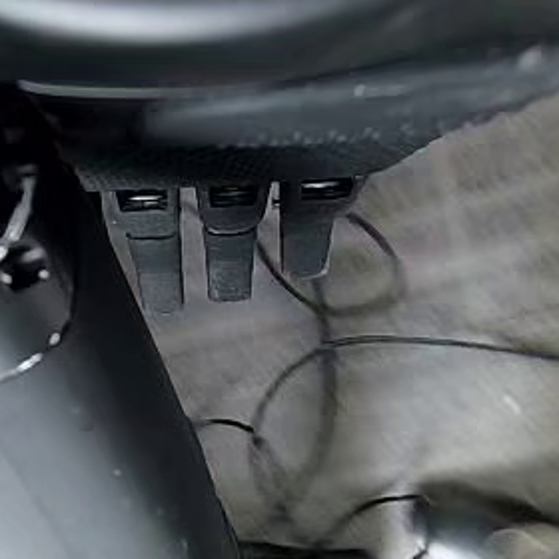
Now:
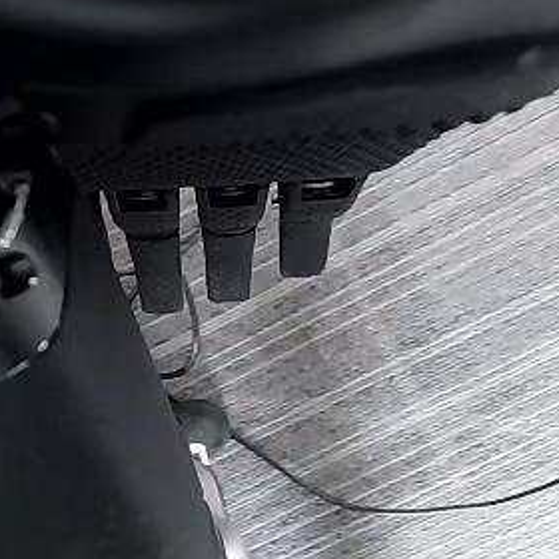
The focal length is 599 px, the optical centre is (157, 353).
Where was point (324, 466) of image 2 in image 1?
[361, 301]
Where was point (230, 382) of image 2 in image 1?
hidden
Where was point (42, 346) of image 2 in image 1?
on the gripper
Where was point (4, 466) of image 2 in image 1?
on the gripper
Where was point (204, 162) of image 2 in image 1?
on the gripper
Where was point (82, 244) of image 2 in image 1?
on the gripper
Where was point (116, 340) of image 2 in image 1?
on the gripper
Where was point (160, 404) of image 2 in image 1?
on the gripper
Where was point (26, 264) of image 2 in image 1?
on the gripper
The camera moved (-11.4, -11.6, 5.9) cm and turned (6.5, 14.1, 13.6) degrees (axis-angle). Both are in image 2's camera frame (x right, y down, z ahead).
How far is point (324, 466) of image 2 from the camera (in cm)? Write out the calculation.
In image 1: (361, 301)
Lens distortion: small
Corrected for the turn = (361, 301) rotated by (-6.5, -14.1, -13.6) degrees = (198, 343)
Disparity in x = 198 - 324 = -126 px
Pixels from centre = 198 - 157 = 41 px
Depth = (focal length * move right - pixels from centre * move ahead) / disparity = (599 * (-11.4) - 41 * 5.9) / (-126) = (-6828.6 - 241.9) / (-126) = -7070.5 / (-126) = 56.1 cm
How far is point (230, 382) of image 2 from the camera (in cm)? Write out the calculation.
In image 1: hidden, so can't triangulate
Depth: about 57.2 cm
